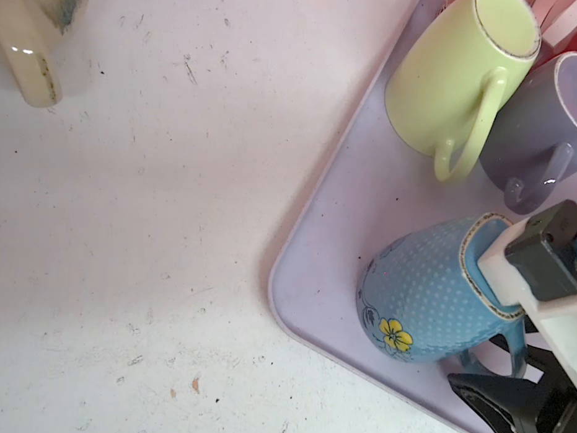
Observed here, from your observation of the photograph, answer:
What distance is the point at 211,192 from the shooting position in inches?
11.56

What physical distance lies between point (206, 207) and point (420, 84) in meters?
0.173

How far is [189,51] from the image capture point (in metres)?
0.326

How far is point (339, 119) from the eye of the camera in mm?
335

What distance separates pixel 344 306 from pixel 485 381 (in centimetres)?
10.3

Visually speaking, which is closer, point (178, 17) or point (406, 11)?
point (178, 17)

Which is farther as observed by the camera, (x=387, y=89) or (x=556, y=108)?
(x=387, y=89)

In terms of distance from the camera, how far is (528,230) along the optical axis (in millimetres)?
168

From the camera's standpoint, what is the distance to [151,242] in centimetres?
27.5

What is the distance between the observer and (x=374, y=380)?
0.258m

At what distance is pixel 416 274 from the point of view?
0.219 m

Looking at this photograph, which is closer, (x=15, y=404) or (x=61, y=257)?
(x=15, y=404)

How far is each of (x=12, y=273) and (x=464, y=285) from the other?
240 millimetres

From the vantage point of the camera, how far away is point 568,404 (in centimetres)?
17.7

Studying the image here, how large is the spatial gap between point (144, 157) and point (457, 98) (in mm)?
212

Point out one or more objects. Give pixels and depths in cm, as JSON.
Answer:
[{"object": "lavender tray", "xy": [325, 238], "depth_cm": 29.6}, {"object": "blue mug", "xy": [421, 303], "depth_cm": 21.5}]

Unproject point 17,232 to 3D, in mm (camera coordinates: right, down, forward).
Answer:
(-144, 10, 263)

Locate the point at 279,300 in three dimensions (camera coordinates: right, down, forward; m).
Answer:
(-0.004, 0.052, 0.274)
